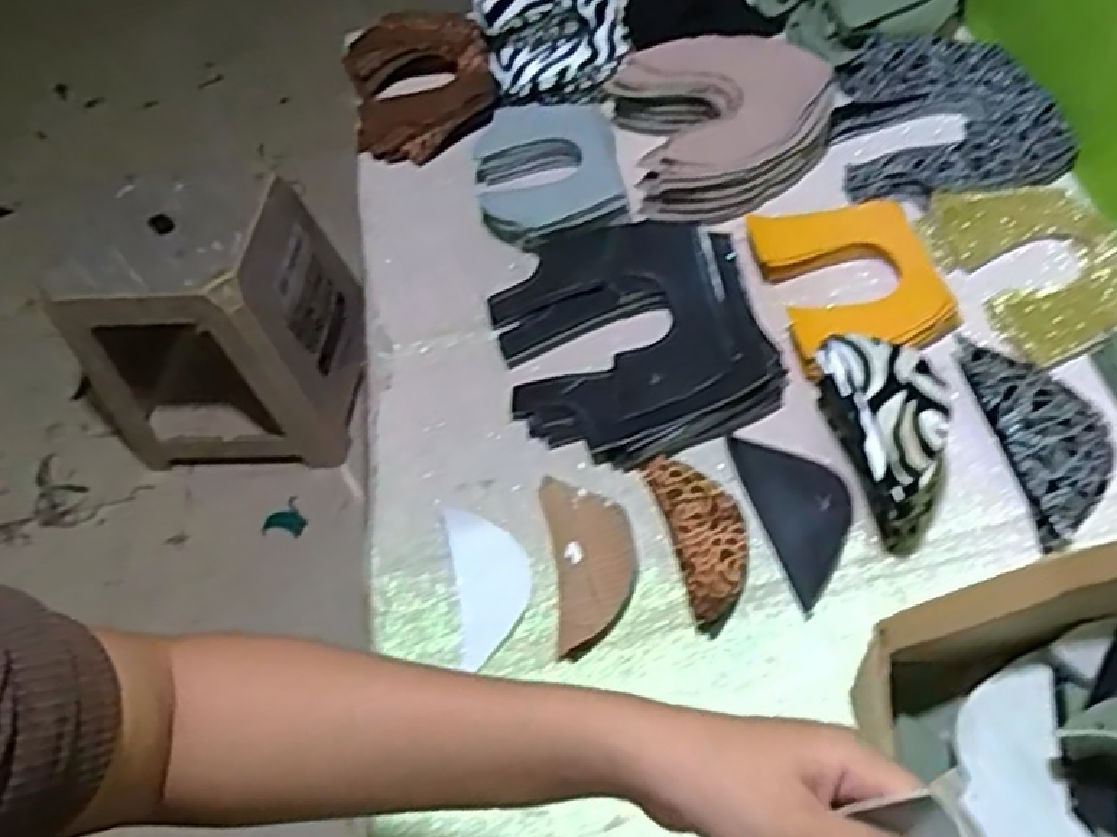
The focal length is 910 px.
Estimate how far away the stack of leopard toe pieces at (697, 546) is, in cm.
59.1
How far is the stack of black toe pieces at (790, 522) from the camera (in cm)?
60.5
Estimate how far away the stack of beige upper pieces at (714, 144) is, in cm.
80.1
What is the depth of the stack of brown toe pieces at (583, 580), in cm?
58.6
